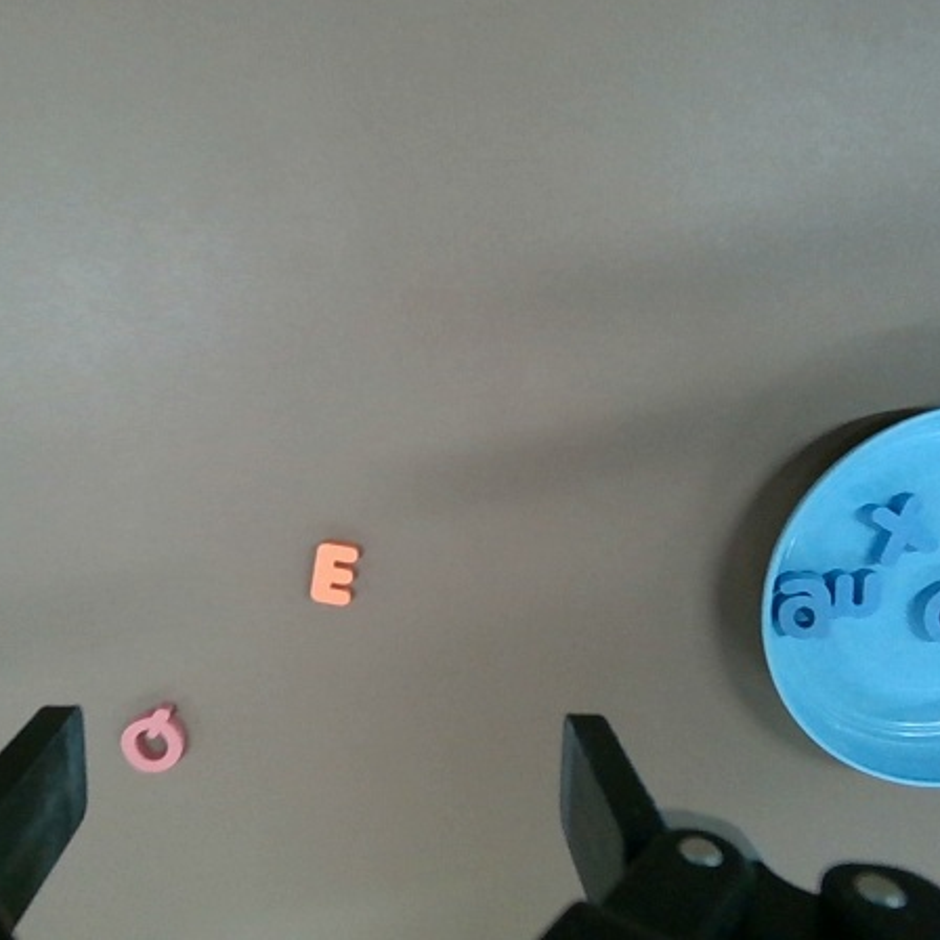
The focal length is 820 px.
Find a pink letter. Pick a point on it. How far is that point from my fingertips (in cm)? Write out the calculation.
Where the fingertips would meet: at (324, 752), depth ≈ 16.4 cm
Pink letter: at (154, 735), depth ≈ 43.4 cm
Forward = object depth − fingertip depth = 43.4 − 16.4 = 27.0 cm
Right of the fingertips ≈ -10.8 cm
Down from the fingertips ≈ 9.3 cm
Total distance = √(forward² + right² + down²) = √(27.0² + (-10.8)² + 9.3²) = 30.5 cm
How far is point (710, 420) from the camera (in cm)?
40.3
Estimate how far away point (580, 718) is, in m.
0.144
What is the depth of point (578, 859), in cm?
13.8
